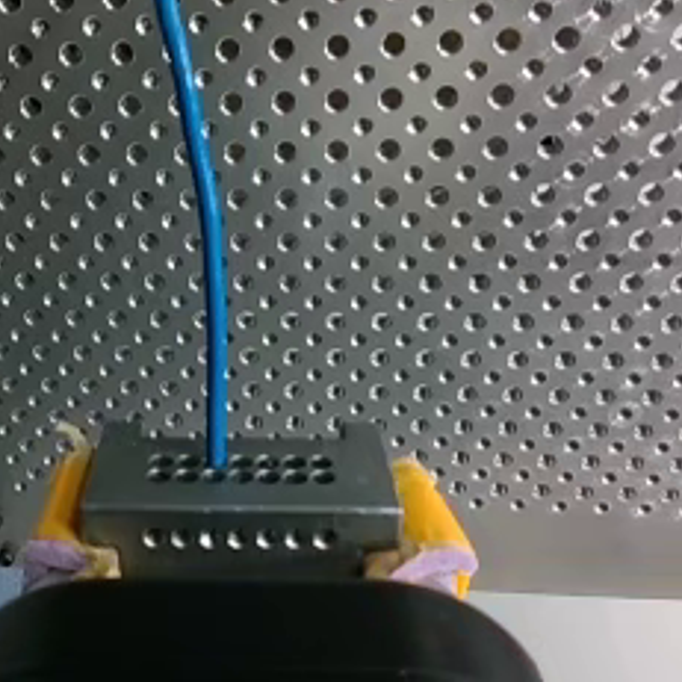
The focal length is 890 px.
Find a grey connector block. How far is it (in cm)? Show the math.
Location: (237, 503)
Endpoints: (81, 499), (397, 503)
Size in the image = sqrt((397 - 81)**2 + (503 - 499)**2) = 316 px
Real size ~ 4.1 cm
Depth = focal length * real size / size in the image = 890 * 4.1 / 316 = 11.5 cm
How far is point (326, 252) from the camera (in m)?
0.377
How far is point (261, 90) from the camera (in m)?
0.338
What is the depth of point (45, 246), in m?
0.390
